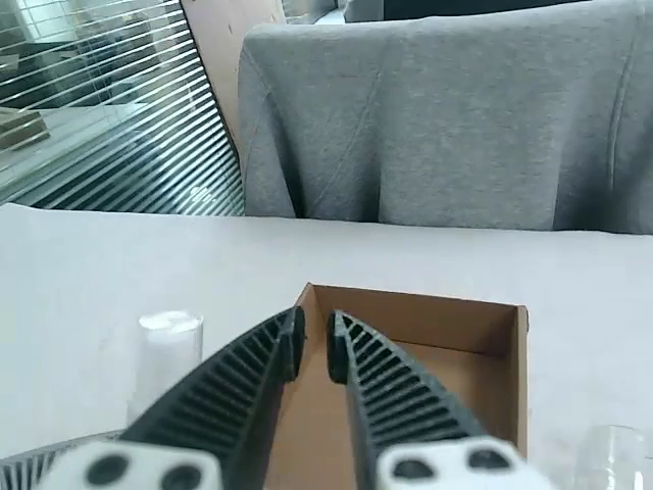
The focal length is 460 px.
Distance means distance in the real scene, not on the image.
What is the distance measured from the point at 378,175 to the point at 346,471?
0.315m

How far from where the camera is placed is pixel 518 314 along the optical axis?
288 mm

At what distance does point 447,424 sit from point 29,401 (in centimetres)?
37.0

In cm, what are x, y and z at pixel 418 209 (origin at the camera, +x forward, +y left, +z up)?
(48.0, -8.7, 3.7)

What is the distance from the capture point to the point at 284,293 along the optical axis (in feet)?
1.348

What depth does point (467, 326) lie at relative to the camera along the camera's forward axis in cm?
31.7

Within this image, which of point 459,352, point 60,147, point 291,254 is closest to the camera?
point 459,352

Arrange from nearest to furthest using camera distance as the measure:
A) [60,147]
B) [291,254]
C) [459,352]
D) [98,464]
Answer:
[98,464]
[459,352]
[291,254]
[60,147]

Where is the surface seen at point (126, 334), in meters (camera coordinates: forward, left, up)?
(0.393, 0.178, -0.076)

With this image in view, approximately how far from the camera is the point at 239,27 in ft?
3.642

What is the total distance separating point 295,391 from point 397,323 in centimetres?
8.7

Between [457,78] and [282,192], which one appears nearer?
[457,78]

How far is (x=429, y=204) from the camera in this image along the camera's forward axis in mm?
474

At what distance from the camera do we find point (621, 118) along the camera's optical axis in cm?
41.8

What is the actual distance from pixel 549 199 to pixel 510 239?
63mm

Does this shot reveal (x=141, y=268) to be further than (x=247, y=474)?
Yes

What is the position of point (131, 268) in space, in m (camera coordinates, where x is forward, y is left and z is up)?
(0.473, 0.210, -0.024)

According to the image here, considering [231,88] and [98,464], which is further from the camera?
[231,88]

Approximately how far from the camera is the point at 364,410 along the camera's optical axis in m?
0.090

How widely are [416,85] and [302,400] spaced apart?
291mm

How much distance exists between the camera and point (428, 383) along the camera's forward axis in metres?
0.097

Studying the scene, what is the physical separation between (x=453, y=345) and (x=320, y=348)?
9.8cm

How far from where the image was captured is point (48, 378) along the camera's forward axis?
0.361 meters
